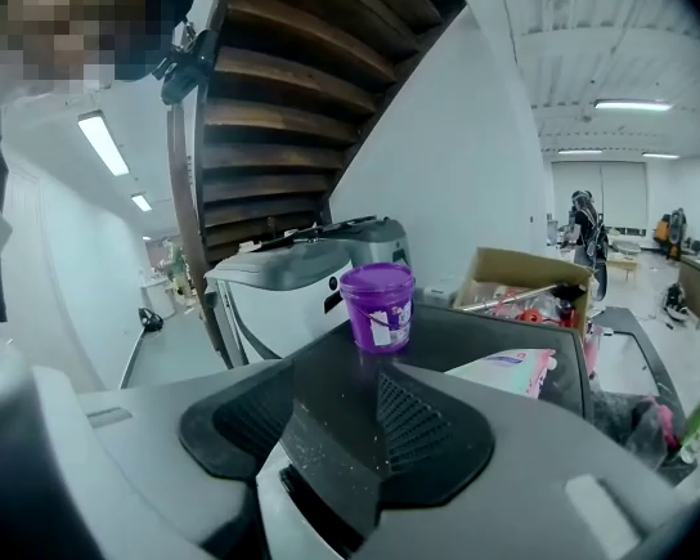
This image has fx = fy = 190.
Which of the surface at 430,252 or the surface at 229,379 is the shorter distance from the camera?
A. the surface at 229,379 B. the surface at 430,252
A
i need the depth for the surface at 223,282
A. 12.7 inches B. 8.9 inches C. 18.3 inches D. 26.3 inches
D
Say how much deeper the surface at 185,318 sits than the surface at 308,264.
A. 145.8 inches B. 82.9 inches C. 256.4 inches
B
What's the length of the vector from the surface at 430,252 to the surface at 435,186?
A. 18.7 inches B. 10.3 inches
A
